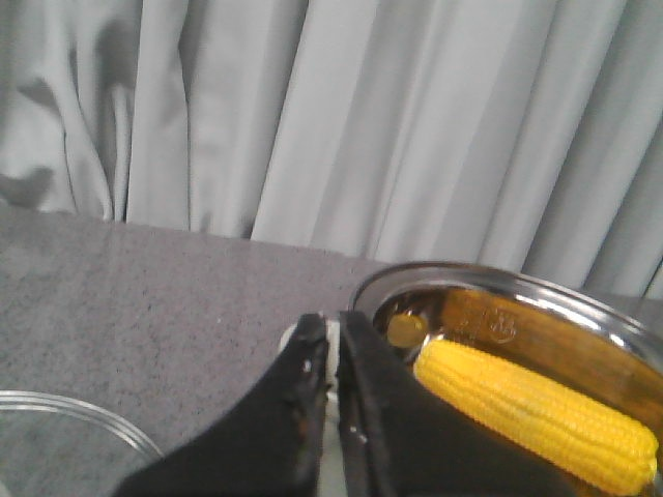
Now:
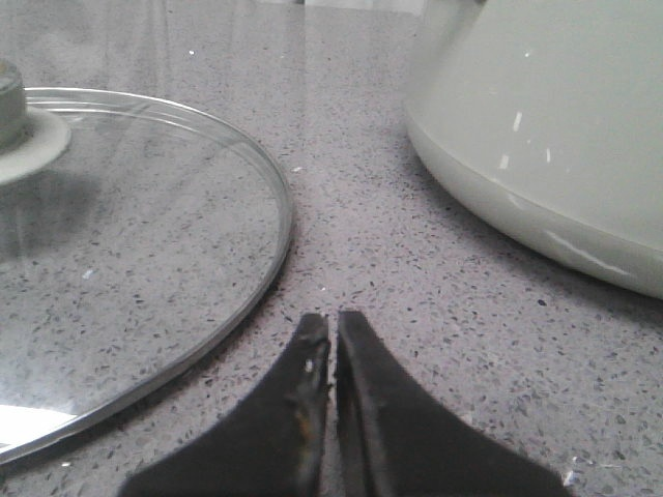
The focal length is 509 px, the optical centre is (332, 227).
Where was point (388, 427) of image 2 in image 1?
on the gripper
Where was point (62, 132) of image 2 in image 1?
out of view
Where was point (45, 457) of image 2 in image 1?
out of view
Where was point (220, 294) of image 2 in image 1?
out of view
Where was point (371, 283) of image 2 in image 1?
out of view
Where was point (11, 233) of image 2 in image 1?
out of view
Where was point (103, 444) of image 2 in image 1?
out of view
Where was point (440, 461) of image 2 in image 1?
on the gripper
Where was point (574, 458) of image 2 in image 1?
out of view
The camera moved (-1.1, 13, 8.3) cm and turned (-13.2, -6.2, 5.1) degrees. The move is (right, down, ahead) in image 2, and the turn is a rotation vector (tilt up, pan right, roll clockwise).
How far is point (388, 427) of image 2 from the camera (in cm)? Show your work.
Same point in image 1: it moves with the camera, so can't triangulate
Depth by eye ≈ 6.7 cm
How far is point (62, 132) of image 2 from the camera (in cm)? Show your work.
Same point in image 1: out of view, so can't triangulate
Depth by eye ≈ 20.5 cm
